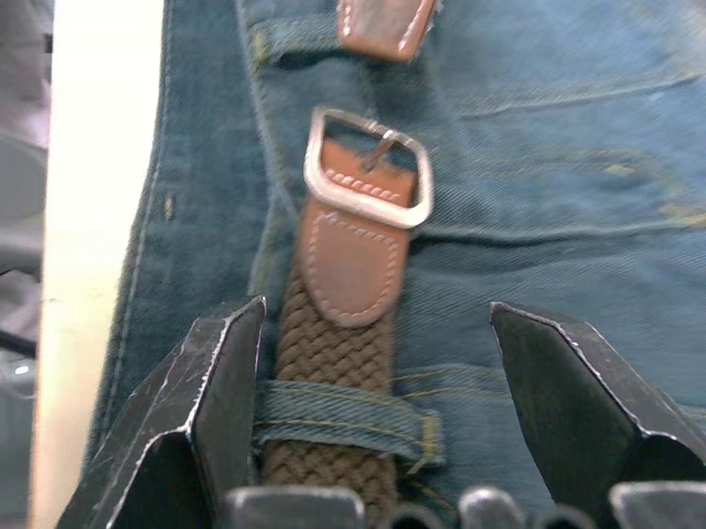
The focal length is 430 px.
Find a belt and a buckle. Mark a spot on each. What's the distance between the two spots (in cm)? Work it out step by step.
Belt: pixel (366, 203), depth ≈ 12.2 cm
Buckle: pixel (334, 195), depth ≈ 12.1 cm
Gap in the image plane ≈ 0.9 cm
Depth gap = 12.2 - 12.1 = 0.1 cm
Straight-line distance = sqrt(gap in the image plane^2 + depth gap^2) = sqrt(0.9^2 + 0.1^2) = 0.9 cm
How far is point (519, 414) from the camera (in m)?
0.092
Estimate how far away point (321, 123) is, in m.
0.143
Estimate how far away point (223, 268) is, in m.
0.124
